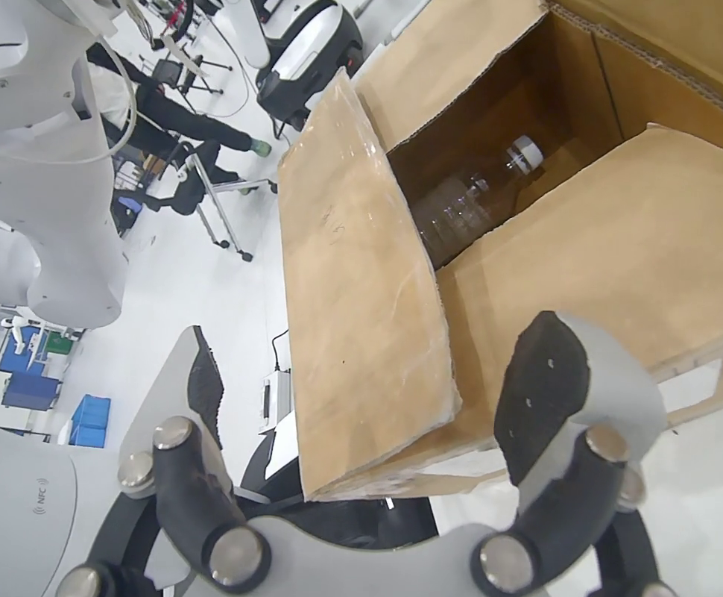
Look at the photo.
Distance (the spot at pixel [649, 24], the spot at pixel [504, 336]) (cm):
13.6
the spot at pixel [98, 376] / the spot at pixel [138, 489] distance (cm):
443.4
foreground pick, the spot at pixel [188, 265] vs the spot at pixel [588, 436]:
spot at pixel [588, 436]
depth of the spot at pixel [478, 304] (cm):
16.6
